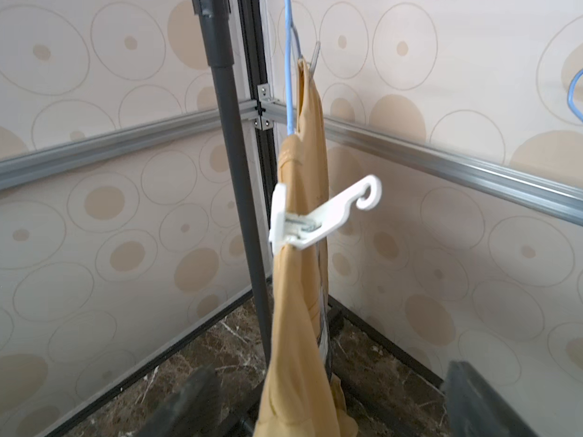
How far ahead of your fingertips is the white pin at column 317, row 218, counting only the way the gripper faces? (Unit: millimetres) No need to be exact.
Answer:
68 mm
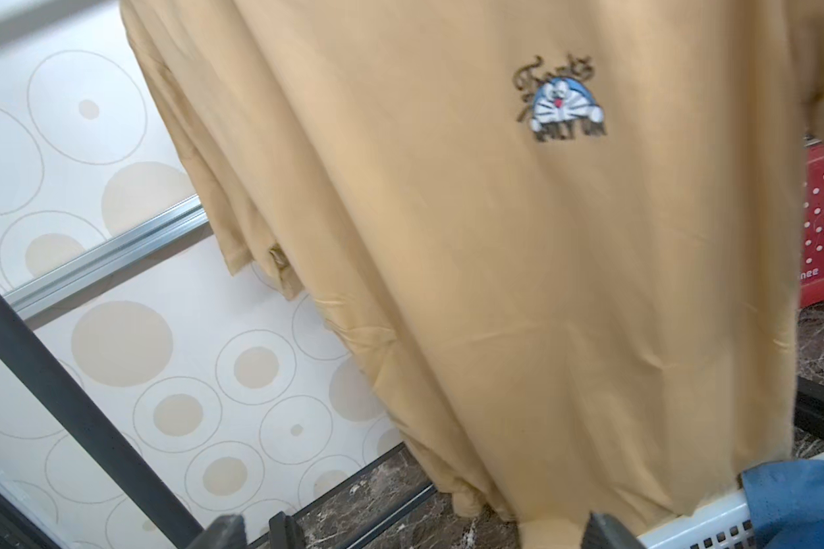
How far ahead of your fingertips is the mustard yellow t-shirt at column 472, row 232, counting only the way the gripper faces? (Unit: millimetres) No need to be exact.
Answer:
234 mm
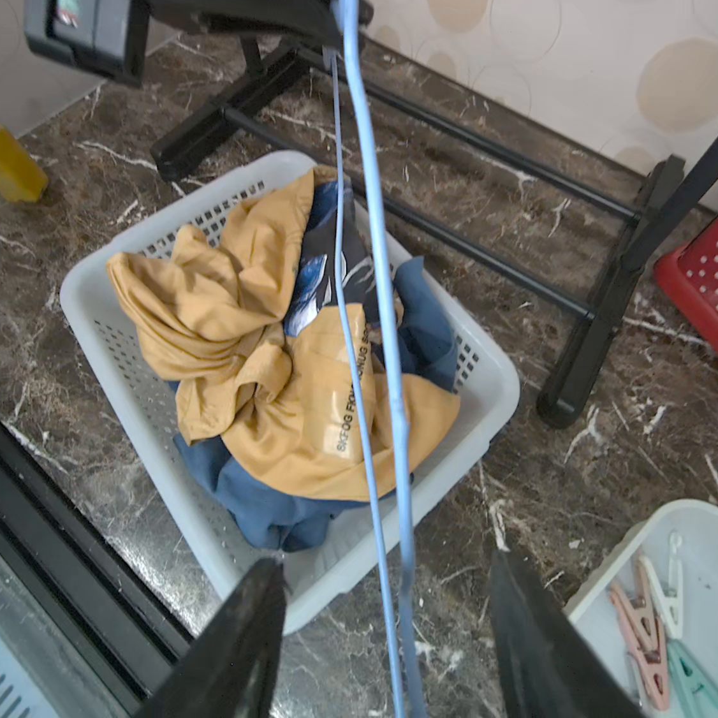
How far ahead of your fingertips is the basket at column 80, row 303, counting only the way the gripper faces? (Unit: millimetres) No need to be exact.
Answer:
277 mm
